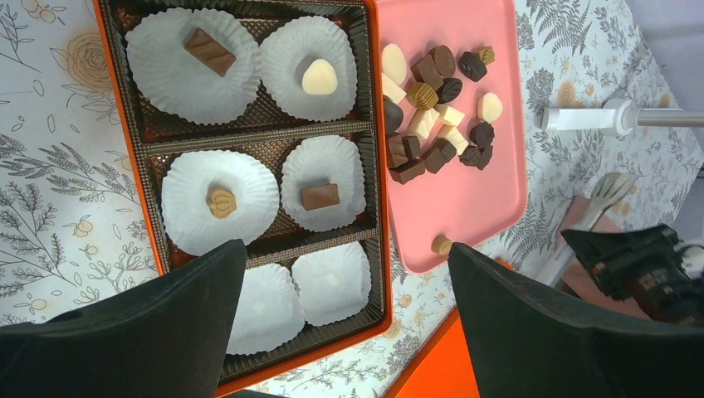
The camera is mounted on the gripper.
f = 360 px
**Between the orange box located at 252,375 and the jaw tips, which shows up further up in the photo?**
The jaw tips

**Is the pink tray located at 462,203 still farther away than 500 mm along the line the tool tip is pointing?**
No

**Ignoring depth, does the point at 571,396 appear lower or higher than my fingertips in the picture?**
Lower

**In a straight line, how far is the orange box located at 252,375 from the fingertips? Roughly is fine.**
238 mm

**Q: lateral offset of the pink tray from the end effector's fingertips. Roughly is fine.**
143 mm to the right

